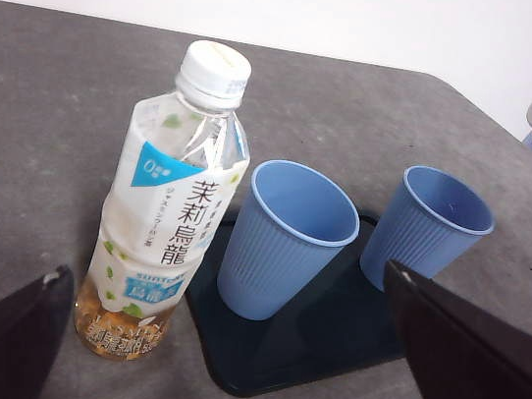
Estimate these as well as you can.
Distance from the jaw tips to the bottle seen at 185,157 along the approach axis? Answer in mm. Close to 84 mm.
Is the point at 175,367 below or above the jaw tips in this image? The point at 175,367 appears below the jaw tips in the image.
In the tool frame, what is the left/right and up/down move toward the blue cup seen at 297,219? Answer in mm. The in-plane displacement from the gripper axis to the blue cup seen at 297,219 amounts to 54 mm to the right and 95 mm down.
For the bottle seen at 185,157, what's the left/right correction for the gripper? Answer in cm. For the bottle seen at 185,157: 2.1 cm to the left.
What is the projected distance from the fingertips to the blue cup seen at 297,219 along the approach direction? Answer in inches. 8.7 in ahead.
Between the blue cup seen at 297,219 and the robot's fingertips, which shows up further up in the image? The blue cup seen at 297,219 is further up in the image.
